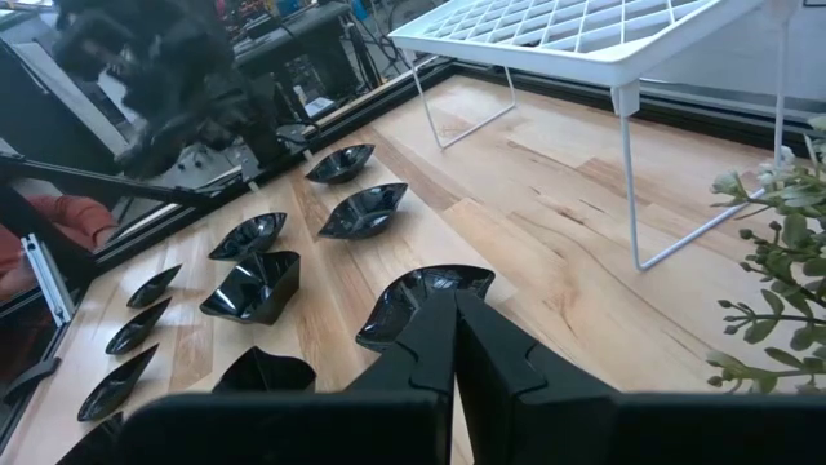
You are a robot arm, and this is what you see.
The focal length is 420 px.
Can you tell me how I should move the hand, sideways, vertically and forward or back, to get to the white lattice rack located at x=589, y=40 in centimeters? right by 9.6 centimeters, up by 7.7 centimeters, forward by 18.3 centimeters
distance from fingertips to the thin glossy black plate located at x=363, y=213 in centimeters? approximately 37.2 centimeters
